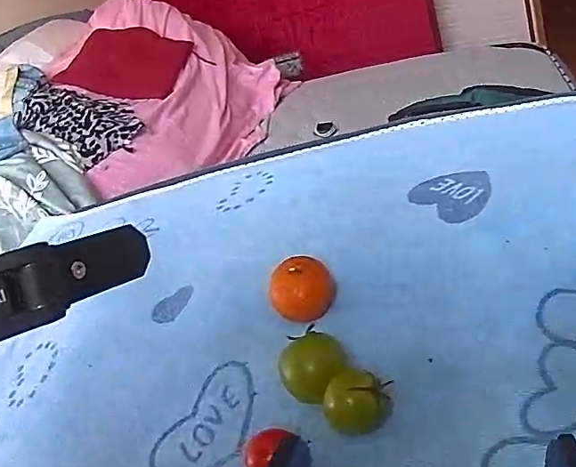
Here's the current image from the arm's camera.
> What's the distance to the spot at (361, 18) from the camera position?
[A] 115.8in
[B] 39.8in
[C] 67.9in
[A] 115.8in
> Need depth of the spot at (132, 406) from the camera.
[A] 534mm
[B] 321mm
[B] 321mm
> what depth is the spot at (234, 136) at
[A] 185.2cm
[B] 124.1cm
[A] 185.2cm
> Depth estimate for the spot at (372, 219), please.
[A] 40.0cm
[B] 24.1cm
[A] 40.0cm
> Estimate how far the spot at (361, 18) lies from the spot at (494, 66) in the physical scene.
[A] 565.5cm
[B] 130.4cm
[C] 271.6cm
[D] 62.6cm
[B] 130.4cm
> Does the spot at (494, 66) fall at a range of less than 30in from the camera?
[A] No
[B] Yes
[A] No
